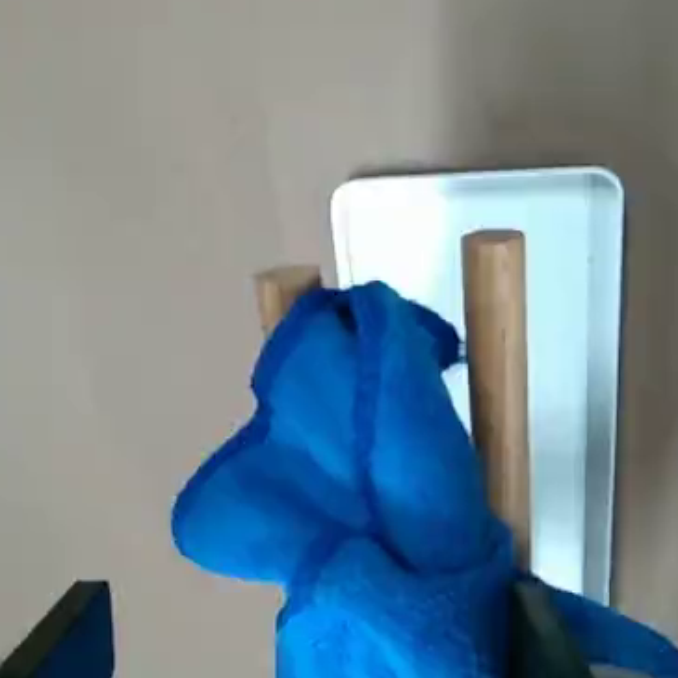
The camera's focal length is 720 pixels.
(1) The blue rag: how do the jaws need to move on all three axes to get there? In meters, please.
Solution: 0.007 m to the right, 0.027 m up, 0.015 m back.
